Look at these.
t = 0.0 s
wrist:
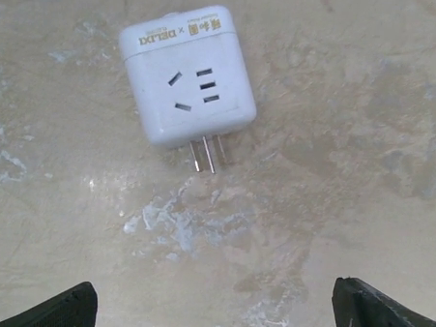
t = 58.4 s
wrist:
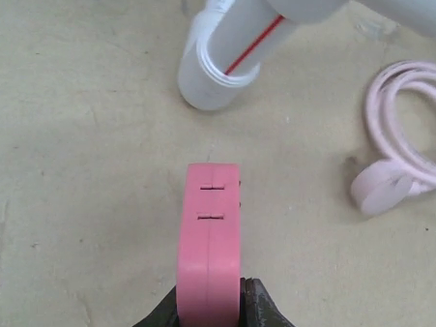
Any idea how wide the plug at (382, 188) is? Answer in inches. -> 1.4 in.
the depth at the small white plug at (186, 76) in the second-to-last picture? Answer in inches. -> 7.8 in.
